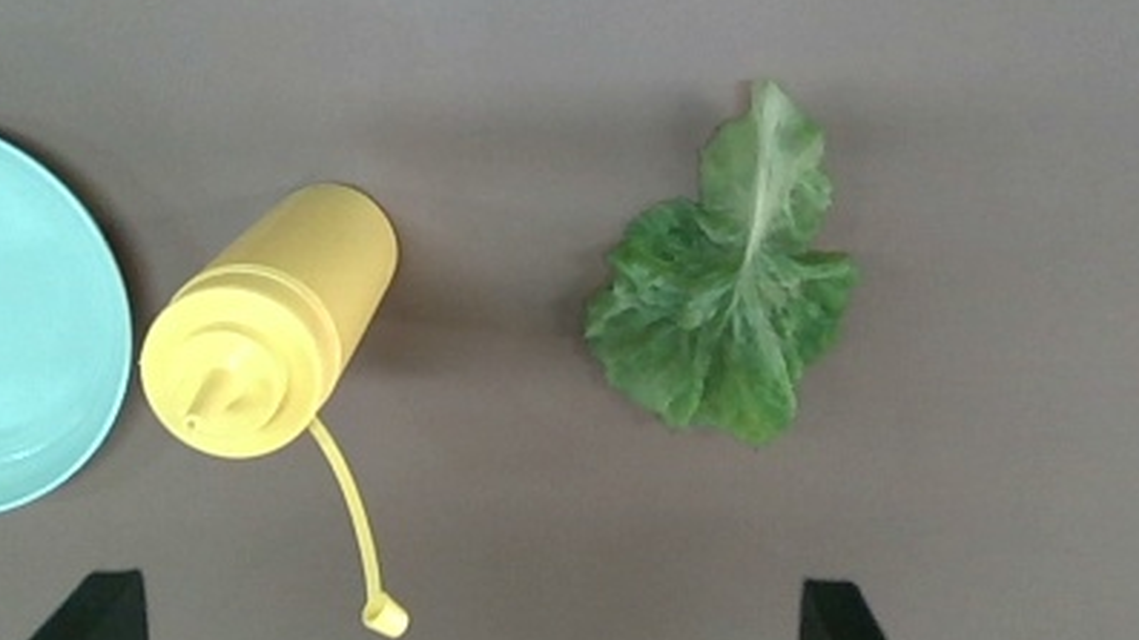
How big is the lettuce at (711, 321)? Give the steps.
True span ≈ 13.9 cm
Edge pixels: (638, 403), (831, 188)
Span in pixels = sqrt((831 - 638)^2 + (403 - 188)^2) = 289 px
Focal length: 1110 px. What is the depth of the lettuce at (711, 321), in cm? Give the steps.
Depth = focal length * true span / span in pixels = 1110 * 13.9 / 289 = 53.4 cm
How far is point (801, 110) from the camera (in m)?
0.51
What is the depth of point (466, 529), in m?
0.56
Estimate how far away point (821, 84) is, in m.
0.51
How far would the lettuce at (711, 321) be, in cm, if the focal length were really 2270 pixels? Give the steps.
Depth = focal length * true span / span in pixels = 2270 * 13.9 / 289 = 109.2 cm
